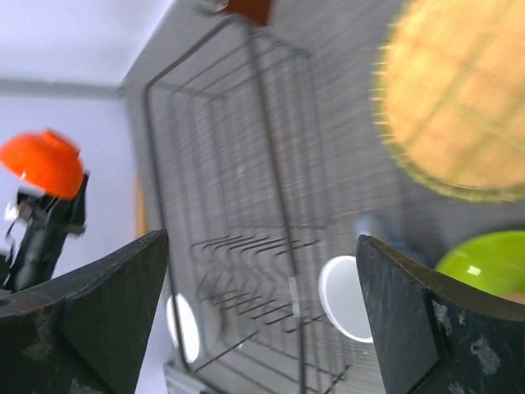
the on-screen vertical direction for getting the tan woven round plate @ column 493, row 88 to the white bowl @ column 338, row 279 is down
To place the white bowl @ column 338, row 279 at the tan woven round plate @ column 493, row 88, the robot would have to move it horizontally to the right in the image.
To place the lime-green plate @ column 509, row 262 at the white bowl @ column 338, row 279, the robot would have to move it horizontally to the left in the image.
